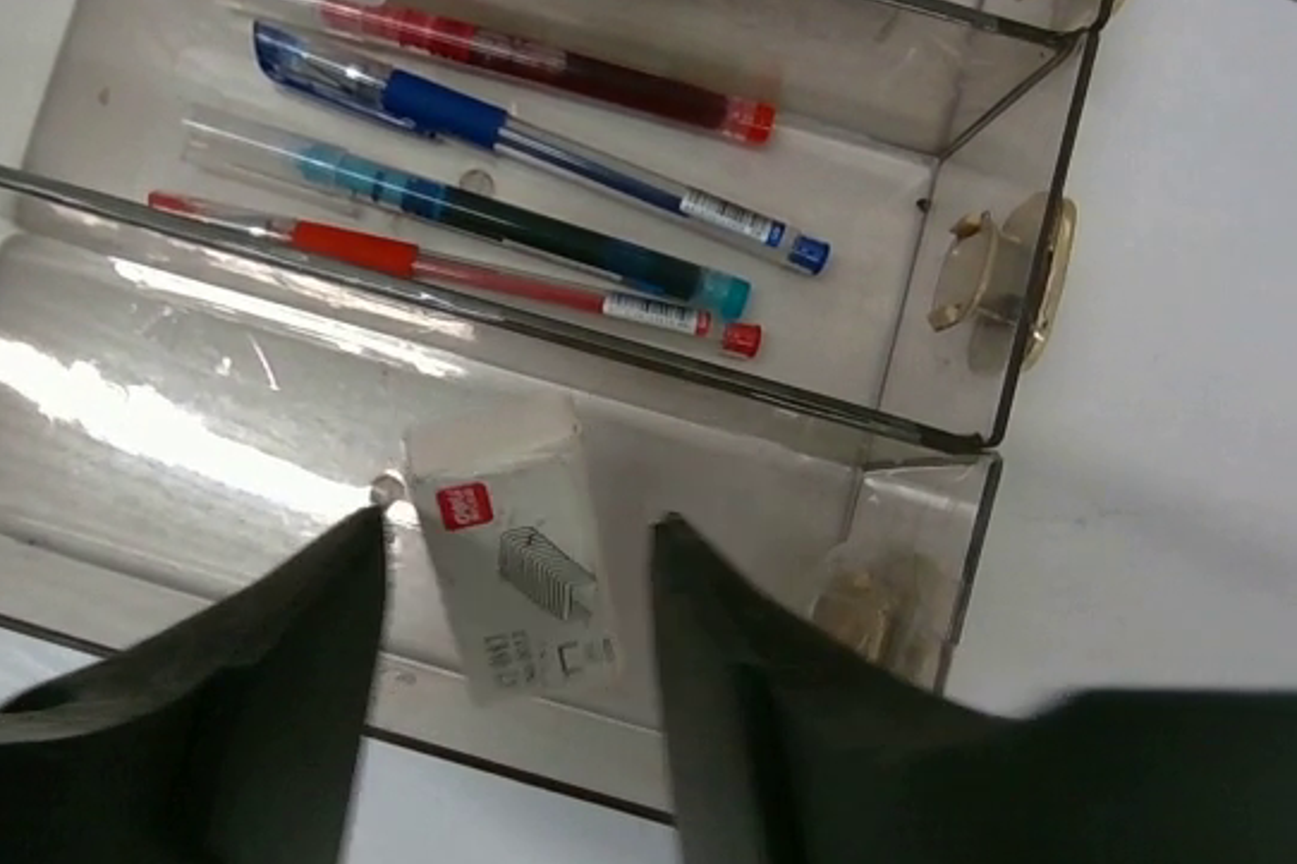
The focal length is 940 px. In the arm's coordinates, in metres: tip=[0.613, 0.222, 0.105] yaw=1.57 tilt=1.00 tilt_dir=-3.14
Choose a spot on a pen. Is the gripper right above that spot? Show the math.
Pen: at (321, 70)
Where the gripper would land: (529, 534)
Offset right in the image ≈ -0.052 m
Offset up in the image ≈ 0.112 m
Image right, in the arm's axes = (cos(yaw), sin(yaw)) = (cos(1.57), sin(1.57)) = (0.001, 1.000)
Image up, in the arm's axes = (-sin(yaw), cos(yaw)) = (-1.000, 0.001)
Move = offset right * image right + offset up * image up = -0.052 * (0.001, 1.000) + 0.112 * (-1.000, 0.001) = (-0.112, -0.052) m
Target = tip + move = (0.613, 0.222) + (-0.112, -0.052) = (0.501, 0.170) m
Length of the move = sqrt((-0.112)^2 + (-0.052)^2) = 0.123 m
Lined up (within 0.02 m)? 0.123 >= 0.02, so no
